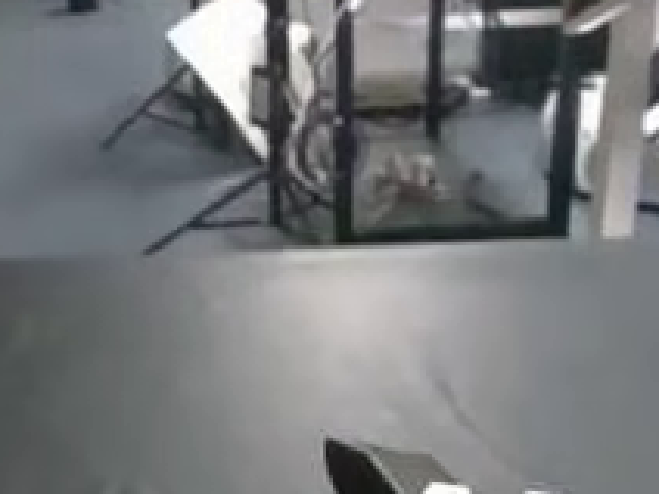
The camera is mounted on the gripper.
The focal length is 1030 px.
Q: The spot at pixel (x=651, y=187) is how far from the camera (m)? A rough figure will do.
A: Roughly 2.8 m
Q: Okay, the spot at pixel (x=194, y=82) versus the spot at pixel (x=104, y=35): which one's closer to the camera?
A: The spot at pixel (x=194, y=82)
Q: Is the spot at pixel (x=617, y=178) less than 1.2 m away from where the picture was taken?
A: No
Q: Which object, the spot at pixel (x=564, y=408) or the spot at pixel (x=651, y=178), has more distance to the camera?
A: The spot at pixel (x=651, y=178)
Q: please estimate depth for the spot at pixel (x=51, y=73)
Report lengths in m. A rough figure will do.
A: Roughly 4.5 m
